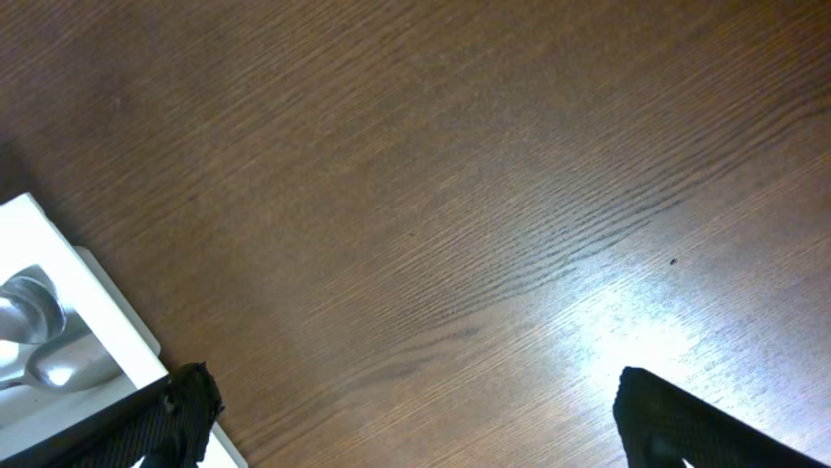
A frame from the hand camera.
Is the spoon at (70, 364) less than 60 cm from the gripper's fingertips? Return a boolean. true
